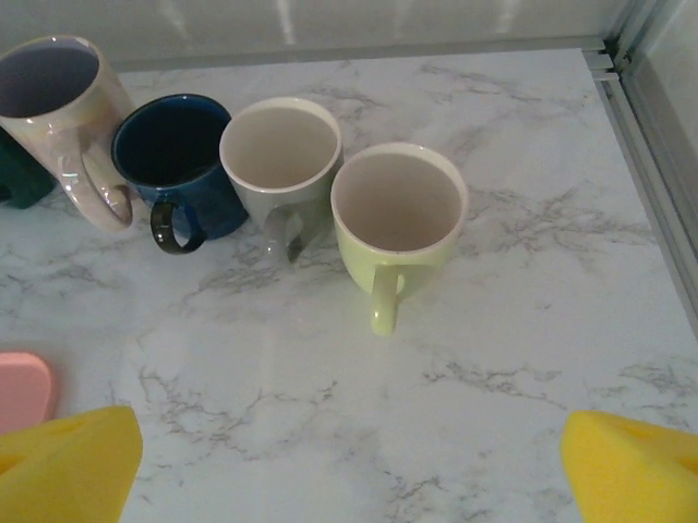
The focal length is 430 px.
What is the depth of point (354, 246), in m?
0.248
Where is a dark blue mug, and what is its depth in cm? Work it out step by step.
Position in the image: (166, 144)
Opposite edges: (153, 101), (221, 237)
Span in the image = sqrt((221 - 153)^2 + (237 - 101)^2) = 152 px
Actual span ≈ 11.5 cm
Distance = focal length * actual span / span in the image = 430 * 11.5 / 152 = 32.5 cm
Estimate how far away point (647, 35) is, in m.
0.456
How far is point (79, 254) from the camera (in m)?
0.368
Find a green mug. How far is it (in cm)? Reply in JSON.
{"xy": [27, 182], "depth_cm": 36.6}
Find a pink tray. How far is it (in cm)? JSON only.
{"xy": [27, 380], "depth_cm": 31.6}
